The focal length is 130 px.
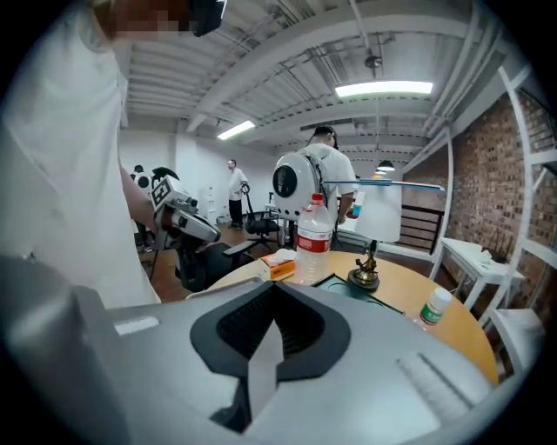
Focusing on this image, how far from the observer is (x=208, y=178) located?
10.965ft

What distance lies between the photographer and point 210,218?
11.677ft

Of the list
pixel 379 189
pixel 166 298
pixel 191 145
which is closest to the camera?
pixel 379 189

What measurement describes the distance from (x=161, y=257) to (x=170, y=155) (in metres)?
2.30

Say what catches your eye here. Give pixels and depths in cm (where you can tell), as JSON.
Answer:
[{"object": "table", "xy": [454, 322]}, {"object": "bottle", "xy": [313, 230], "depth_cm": 33.0}]

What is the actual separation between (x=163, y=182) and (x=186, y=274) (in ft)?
2.52

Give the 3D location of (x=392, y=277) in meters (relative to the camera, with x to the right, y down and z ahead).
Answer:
(0.503, 0.259, 0.428)

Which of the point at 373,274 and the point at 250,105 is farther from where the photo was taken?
the point at 250,105

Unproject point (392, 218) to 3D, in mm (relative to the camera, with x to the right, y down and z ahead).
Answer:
(335, 1, 309)

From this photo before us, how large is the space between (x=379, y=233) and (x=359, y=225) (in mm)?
72

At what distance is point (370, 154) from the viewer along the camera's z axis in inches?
143.92

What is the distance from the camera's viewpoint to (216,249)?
3.913ft

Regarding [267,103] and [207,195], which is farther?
[207,195]

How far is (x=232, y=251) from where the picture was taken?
0.83 metres

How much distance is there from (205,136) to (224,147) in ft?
2.01

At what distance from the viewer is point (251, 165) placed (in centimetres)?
419.7

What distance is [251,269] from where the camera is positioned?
55.0 centimetres

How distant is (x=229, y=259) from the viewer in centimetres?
104.2
